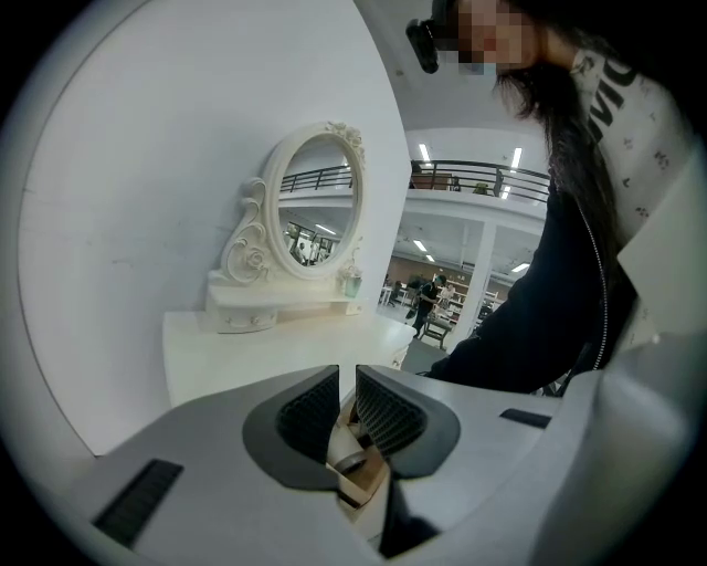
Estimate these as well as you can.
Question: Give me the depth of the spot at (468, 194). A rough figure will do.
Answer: It's roughly 2.3 m from the lens.

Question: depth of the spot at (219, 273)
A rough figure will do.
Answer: About 0.4 m from the camera.

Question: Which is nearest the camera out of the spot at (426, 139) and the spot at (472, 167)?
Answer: The spot at (472, 167) sits closer.

